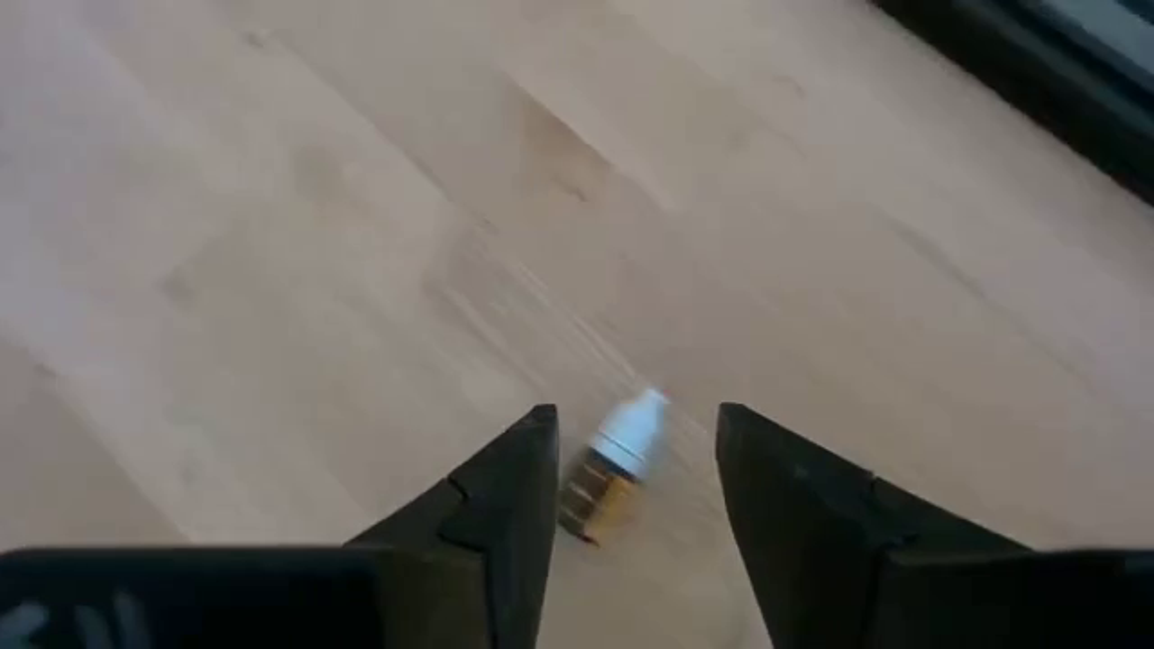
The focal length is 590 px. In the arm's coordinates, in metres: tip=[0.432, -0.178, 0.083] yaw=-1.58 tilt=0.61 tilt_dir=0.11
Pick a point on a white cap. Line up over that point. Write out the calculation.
White cap: pixel (631, 429)
Where the gripper would land: (635, 444)
Offset right in the picture: about -0.001 m
Offset up in the picture: about 0.004 m
Picture right, in the arm's axes = (cos(yaw), sin(yaw)) = (cos(-1.58), sin(-1.58)) = (-0.009, -1.000)
Picture up, in the arm's axes = (-sin(yaw), cos(yaw)) = (1.000, -0.009)
Move = offset right * picture right + offset up * picture up = -0.001 * (-0.009, -1.000) + 0.004 * (1.000, -0.009) = (0.004, 0.001) m
New position = tip + move = (0.432, -0.178) + (0.004, 0.001) = (0.436, -0.177) m
Length of the move = sqrt(0.004^2 + 0.001^2) = 0.004 m
Lined up already (within 0.02 m)? 0.004 < 0.02, so yes
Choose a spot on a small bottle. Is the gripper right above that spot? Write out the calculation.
Small bottle: pixel (606, 475)
Where the gripper would land: (635, 444)
Offset right in the picture: about -0.008 m
Offset up in the picture: about -0.009 m
Picture right, in the arm's axes = (cos(yaw), sin(yaw)) = (cos(-1.58), sin(-1.58)) = (-0.009, -1.000)
Picture up, in the arm's axes = (-sin(yaw), cos(yaw)) = (1.000, -0.009)
Move = offset right * picture right + offset up * picture up = -0.008 * (-0.009, -1.000) + (-0.009) * (1.000, -0.009) = (-0.009, 0.008) m
New position = tip + move = (0.432, -0.178) + (-0.009, 0.008) = (0.423, -0.170) m
Length of the move = sqrt((-0.009)^2 + 0.008^2) = 0.012 m
Lined up (within 0.02 m)? 0.012 < 0.02, so yes
